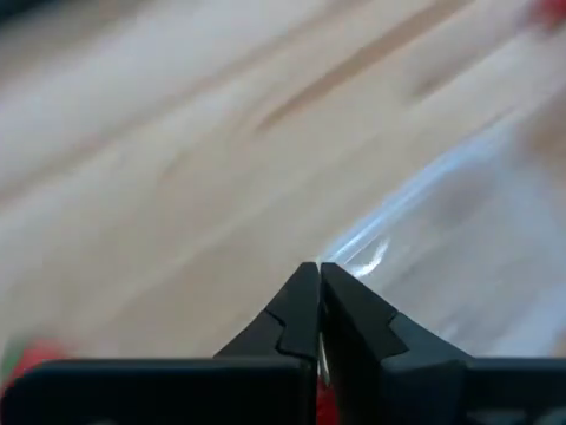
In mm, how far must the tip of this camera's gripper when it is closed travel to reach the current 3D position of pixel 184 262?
160

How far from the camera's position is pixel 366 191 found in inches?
11.09

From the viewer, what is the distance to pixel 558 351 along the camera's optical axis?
0.941 ft

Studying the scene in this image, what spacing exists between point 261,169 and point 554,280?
0.249 meters

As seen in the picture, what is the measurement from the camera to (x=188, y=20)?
0.918 ft

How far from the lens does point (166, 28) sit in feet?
0.904

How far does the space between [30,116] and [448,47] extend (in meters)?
0.322

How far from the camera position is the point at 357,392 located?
0.225 ft

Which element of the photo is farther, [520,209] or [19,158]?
[520,209]

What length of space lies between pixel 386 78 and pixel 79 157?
232 millimetres

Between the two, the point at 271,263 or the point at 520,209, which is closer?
the point at 271,263

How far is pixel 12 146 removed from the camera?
24.2 centimetres

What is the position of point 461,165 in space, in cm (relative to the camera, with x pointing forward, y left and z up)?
(30.1, -14.3, 3.7)

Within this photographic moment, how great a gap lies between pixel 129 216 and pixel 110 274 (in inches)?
1.49

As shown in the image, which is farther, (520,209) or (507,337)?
(520,209)

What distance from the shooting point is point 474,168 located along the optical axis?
303 mm

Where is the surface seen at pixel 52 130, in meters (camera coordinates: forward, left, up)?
(0.248, 0.149, 0.053)

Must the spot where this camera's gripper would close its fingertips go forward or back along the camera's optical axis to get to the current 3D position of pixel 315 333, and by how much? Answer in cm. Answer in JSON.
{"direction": "back", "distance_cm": 4.3}

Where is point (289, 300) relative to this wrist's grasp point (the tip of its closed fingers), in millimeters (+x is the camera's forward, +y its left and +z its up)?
(-30, 11, 2)

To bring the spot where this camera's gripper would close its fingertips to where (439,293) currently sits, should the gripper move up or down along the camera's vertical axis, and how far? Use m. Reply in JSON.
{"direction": "down", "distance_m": 0.039}

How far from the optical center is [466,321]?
0.904ft

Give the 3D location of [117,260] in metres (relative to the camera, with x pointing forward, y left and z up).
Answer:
(0.241, 0.104, -0.030)

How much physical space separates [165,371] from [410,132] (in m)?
0.296

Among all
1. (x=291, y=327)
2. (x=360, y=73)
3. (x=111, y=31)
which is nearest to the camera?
(x=291, y=327)

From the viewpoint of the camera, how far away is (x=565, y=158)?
0.322m

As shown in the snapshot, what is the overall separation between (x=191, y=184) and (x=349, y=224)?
4.49 inches

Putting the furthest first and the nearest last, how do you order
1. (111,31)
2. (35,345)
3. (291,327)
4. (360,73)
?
(360,73)
(111,31)
(35,345)
(291,327)
